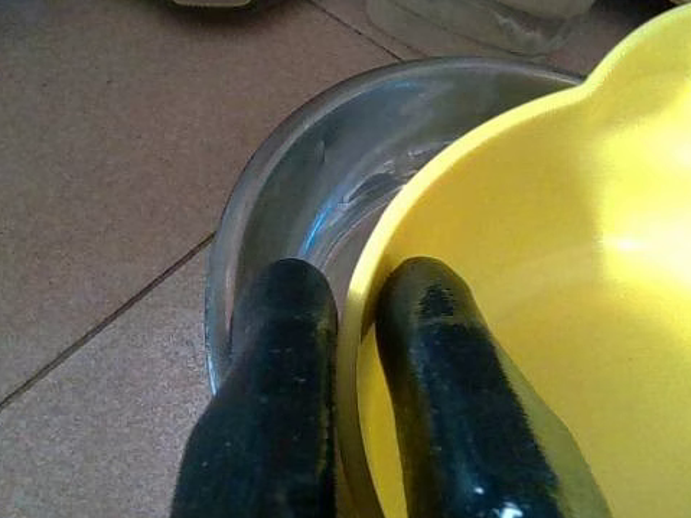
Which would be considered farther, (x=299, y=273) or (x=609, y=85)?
(x=609, y=85)

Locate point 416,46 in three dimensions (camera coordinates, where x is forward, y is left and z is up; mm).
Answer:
(217, -27, 80)

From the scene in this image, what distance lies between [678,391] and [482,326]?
0.291 ft

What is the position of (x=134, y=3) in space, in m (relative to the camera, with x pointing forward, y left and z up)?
(0.201, 0.076, 0.092)

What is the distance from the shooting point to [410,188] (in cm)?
10.0

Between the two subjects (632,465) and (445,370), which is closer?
(445,370)

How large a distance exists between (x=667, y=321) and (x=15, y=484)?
0.155 metres

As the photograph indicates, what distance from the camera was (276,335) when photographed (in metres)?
0.074

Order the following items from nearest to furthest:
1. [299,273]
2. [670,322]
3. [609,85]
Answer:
[299,273]
[609,85]
[670,322]

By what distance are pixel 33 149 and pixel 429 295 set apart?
0.433 ft

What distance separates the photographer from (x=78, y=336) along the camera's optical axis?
13.4cm

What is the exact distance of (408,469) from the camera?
0.069m

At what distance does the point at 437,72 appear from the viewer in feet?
0.548

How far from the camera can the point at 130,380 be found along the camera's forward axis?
0.131 meters

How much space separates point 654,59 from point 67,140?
0.152 metres

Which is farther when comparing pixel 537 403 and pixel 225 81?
pixel 225 81

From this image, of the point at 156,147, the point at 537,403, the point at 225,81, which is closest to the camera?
the point at 537,403

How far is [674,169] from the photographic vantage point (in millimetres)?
139

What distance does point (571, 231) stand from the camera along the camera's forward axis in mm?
146

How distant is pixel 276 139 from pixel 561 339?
0.293ft

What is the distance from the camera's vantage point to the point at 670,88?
0.421 ft

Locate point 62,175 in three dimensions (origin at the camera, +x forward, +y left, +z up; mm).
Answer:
(158, 80, 24)

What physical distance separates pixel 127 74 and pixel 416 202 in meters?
0.128
